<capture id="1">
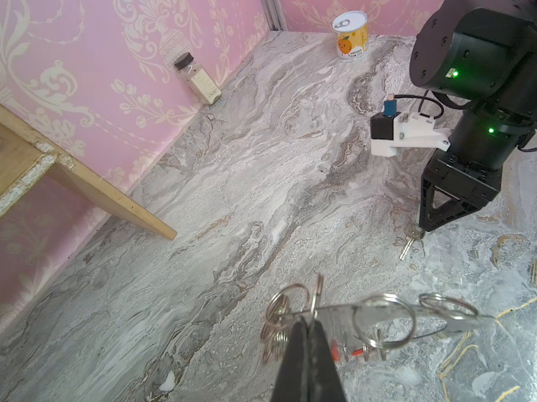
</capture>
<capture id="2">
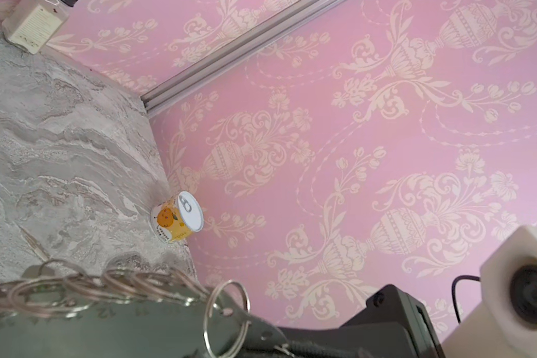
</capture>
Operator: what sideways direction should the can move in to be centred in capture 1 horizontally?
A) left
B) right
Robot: A
